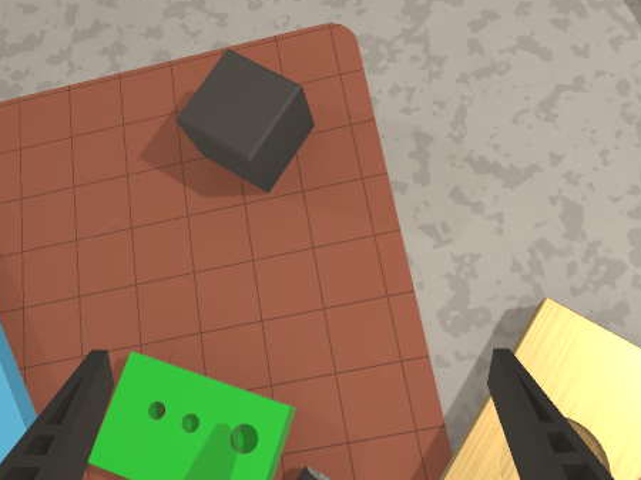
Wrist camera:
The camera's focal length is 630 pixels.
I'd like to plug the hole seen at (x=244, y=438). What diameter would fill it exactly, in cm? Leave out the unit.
1.2

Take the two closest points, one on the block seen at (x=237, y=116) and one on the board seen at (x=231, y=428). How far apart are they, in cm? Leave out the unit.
8.9

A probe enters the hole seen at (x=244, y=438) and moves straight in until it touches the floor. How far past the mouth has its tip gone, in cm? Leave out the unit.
1.1

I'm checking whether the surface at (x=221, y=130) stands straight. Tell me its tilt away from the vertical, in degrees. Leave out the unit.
90

